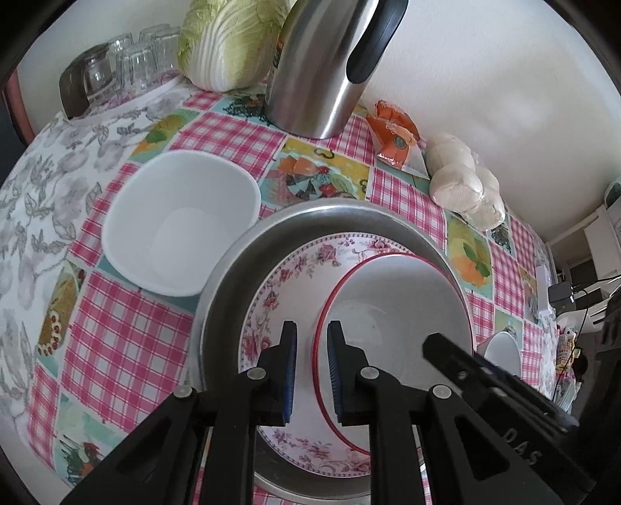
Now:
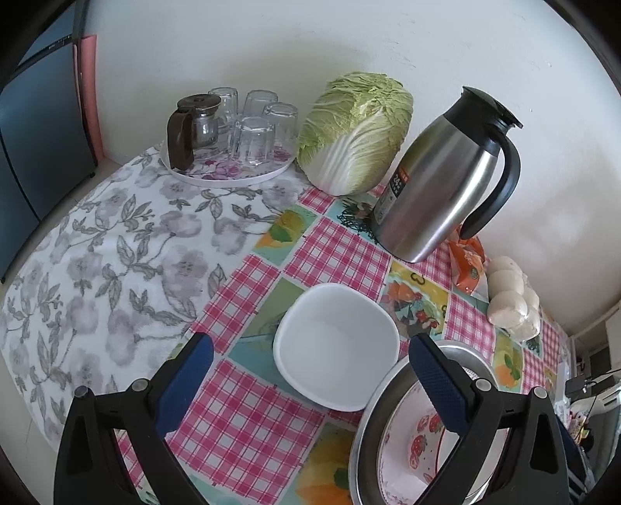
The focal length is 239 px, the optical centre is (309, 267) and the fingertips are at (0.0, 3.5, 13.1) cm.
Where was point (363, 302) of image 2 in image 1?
[213, 163]
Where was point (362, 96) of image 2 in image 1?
out of view
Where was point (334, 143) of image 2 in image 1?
[202, 37]
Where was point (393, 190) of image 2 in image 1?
[274, 63]
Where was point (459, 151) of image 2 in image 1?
[334, 1]
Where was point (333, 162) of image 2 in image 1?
[205, 55]
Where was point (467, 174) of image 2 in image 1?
[350, 21]
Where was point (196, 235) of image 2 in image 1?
[83, 165]
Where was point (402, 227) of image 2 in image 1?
[294, 100]
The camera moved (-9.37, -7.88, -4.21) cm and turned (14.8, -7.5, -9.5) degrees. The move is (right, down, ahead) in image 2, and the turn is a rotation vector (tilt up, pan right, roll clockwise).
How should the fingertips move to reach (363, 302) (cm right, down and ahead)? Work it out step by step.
In image 1: (213, 163)
Lens distortion: too large to triangulate
Depth by eye ≈ 22.5 cm
Right of the camera ≈ 5.3 cm
Down from the camera ≈ 3.4 cm
Offset = (right, down, depth) − fingertips = (5.3, 3.4, 22.5) − (0.0, 3.5, 13.1) = (5.3, -0.1, 9.4) cm
Between the fingers? no
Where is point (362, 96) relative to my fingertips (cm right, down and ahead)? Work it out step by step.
In image 1: out of view, so can't triangulate
Depth by eye ≈ 22.6 cm
Right of the camera ≈ 6.3 cm
Down from the camera ≈ -20.3 cm
Offset = (right, down, depth) − fingertips = (6.3, -20.3, 22.6) − (0.0, 3.5, 13.1) = (6.3, -23.8, 9.5) cm
Between the fingers? no
